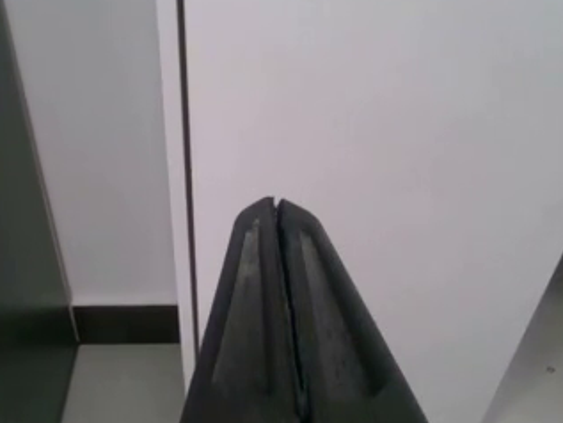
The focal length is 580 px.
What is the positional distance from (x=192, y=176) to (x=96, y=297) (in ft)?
1.577

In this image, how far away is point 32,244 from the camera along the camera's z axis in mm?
597

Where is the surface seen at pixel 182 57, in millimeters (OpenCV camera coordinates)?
(-50, -75, 292)

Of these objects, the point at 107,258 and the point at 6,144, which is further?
the point at 107,258

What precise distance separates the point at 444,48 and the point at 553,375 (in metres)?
0.462

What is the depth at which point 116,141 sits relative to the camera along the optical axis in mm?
624

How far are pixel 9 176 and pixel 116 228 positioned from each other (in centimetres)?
17.8

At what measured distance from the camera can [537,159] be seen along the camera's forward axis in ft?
1.158

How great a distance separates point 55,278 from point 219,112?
453 millimetres

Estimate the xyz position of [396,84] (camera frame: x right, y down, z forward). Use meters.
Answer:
(0.058, -0.065, 0.314)

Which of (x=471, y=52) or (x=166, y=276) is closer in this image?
(x=471, y=52)

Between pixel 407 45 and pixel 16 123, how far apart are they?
0.399 metres

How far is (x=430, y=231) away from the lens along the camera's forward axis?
379 mm

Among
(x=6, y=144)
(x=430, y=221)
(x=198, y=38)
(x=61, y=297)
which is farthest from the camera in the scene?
(x=61, y=297)

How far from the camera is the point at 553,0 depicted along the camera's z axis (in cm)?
29.7

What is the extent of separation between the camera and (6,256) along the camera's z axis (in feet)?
1.714

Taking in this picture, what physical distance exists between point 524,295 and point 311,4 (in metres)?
0.259

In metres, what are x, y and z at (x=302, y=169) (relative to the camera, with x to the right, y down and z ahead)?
(0.011, -0.023, 0.340)

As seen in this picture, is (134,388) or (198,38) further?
(134,388)

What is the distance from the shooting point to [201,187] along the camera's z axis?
33.9 centimetres

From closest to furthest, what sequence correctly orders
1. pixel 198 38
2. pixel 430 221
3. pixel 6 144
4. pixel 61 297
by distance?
pixel 198 38 → pixel 430 221 → pixel 6 144 → pixel 61 297

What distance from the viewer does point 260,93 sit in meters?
0.309

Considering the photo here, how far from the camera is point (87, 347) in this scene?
30.72 inches
